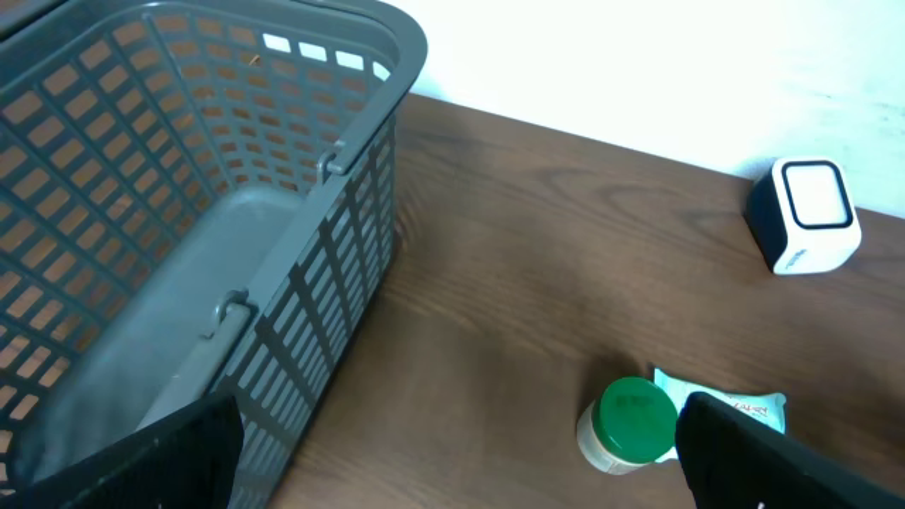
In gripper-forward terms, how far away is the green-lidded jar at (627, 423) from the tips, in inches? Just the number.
8.0
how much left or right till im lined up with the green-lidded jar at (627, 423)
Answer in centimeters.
right 14.0
